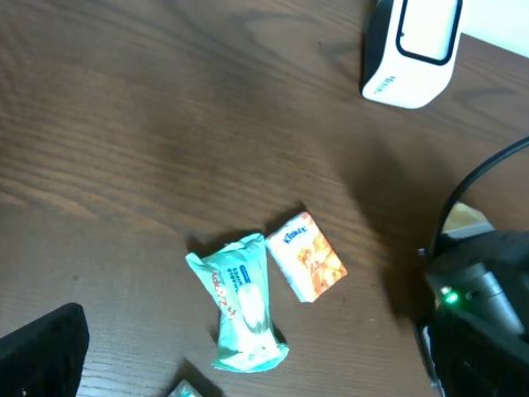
### How far am I from the green packet near 231,271, measured at the fingertips in cm? Reply in plain English.
The gap from the gripper tips to the green packet near 231,271 is around 22.3 cm.

